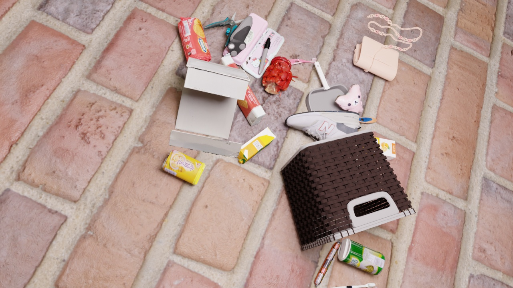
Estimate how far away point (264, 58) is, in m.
1.20
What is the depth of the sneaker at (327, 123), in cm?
114.1
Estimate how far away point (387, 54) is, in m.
1.20
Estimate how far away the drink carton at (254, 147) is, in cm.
109.8
